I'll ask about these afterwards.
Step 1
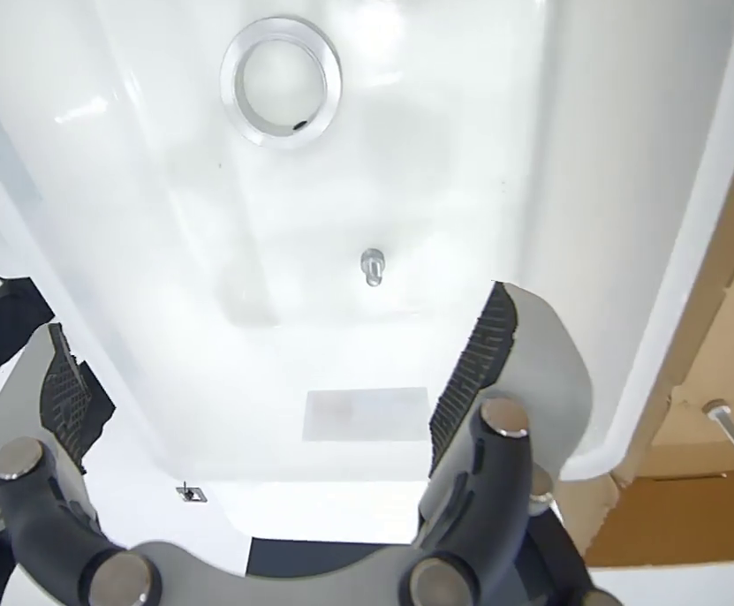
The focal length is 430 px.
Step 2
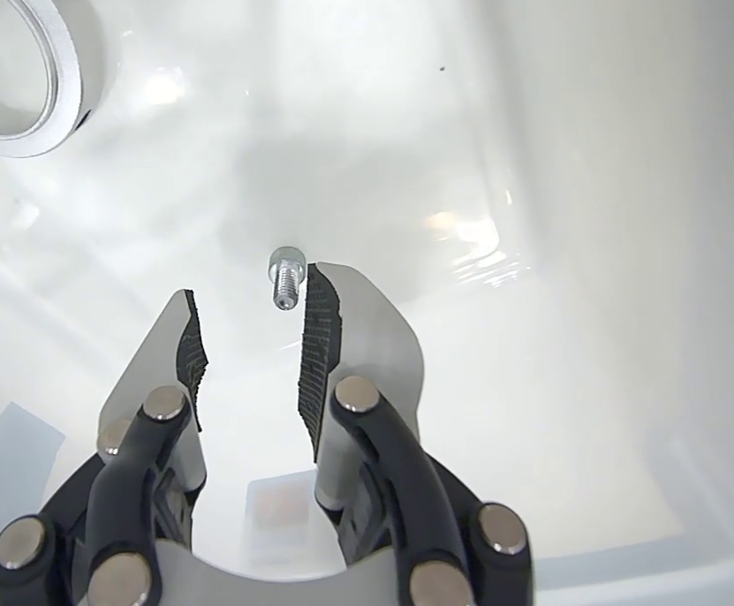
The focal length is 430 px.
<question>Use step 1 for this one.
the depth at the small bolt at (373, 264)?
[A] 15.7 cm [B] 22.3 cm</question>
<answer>B</answer>
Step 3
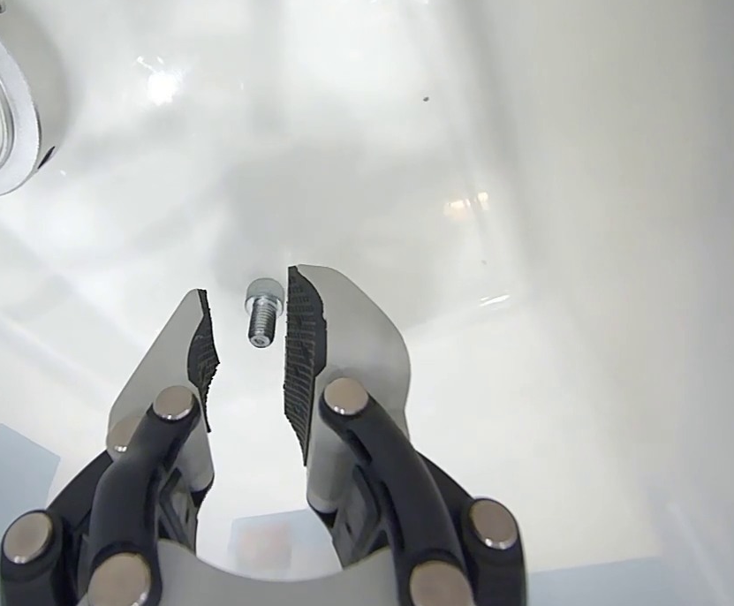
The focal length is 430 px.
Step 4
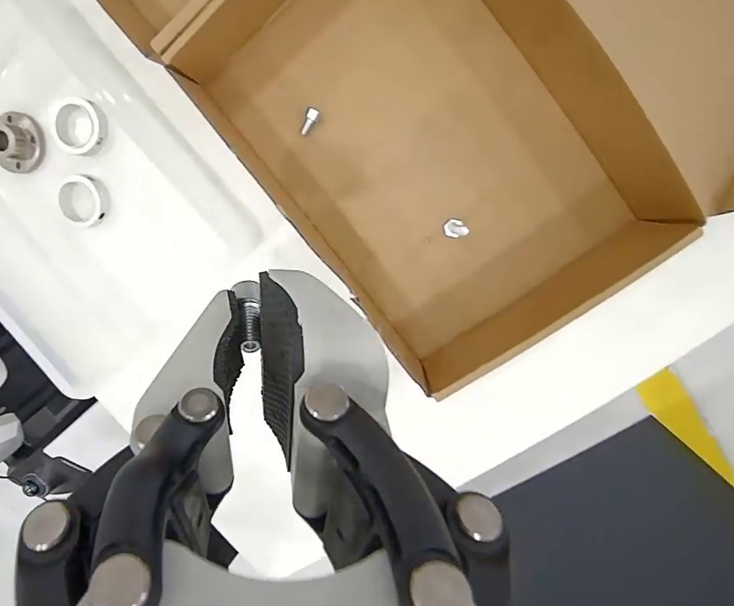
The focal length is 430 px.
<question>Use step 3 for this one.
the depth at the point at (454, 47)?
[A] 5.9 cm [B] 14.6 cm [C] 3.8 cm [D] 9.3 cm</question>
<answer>D</answer>
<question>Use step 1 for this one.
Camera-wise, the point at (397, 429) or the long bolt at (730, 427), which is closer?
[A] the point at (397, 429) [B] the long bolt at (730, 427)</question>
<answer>A</answer>
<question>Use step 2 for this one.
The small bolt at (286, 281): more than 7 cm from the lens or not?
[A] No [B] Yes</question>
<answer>B</answer>
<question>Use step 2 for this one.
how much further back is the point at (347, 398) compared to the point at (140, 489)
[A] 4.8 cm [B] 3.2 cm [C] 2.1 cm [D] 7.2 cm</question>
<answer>C</answer>
